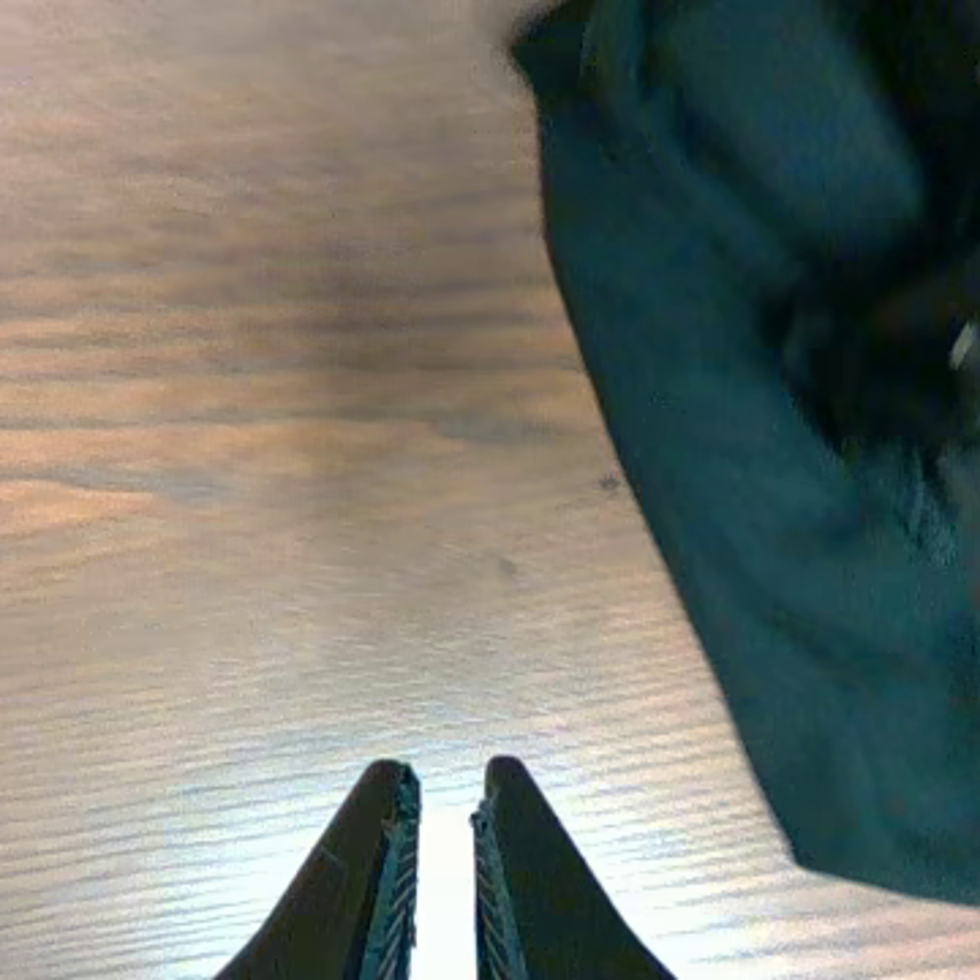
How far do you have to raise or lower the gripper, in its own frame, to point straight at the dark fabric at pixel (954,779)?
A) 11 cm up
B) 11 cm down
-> B)
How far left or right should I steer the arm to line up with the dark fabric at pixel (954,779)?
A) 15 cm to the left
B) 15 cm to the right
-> B)
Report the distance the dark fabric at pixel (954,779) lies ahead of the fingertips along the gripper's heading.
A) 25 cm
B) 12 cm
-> B)
